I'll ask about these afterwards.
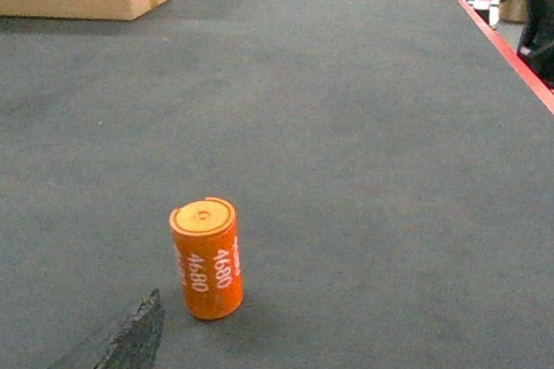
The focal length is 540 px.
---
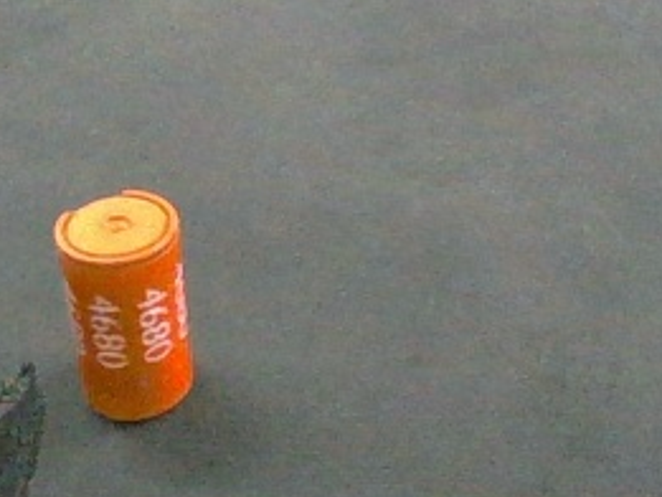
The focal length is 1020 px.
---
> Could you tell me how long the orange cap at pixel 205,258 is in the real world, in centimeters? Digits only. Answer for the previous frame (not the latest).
8.9
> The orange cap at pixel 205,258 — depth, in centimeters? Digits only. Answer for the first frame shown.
36.8
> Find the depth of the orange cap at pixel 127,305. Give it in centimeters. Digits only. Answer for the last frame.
36.8
